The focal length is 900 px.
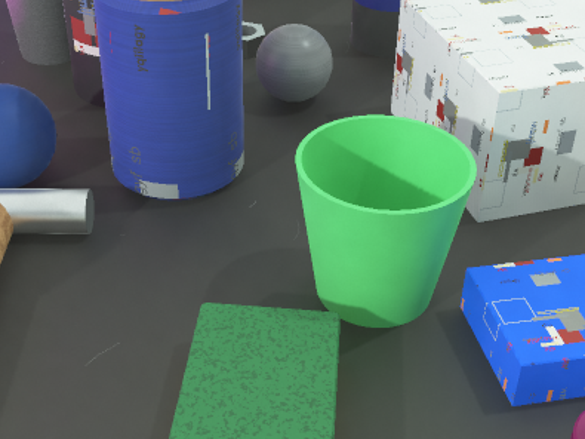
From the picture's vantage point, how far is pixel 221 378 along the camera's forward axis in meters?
0.41

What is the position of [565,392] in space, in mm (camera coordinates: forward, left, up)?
(439, -130, -82)

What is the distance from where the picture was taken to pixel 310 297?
497 mm

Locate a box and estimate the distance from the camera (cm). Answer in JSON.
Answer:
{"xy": [572, 328], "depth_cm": 44.1}

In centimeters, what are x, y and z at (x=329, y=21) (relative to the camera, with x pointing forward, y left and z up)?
(78.4, -3.2, 17.4)

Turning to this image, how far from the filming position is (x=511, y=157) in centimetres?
53.0

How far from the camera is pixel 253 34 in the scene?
0.72 metres

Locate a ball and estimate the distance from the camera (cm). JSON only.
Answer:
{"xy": [293, 63], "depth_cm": 63.0}

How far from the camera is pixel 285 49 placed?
63.1 cm

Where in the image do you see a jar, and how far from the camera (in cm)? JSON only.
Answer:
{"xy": [171, 61], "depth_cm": 50.1}

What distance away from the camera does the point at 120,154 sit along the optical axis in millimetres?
554

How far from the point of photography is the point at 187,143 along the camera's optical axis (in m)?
0.54

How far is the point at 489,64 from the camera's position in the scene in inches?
20.67
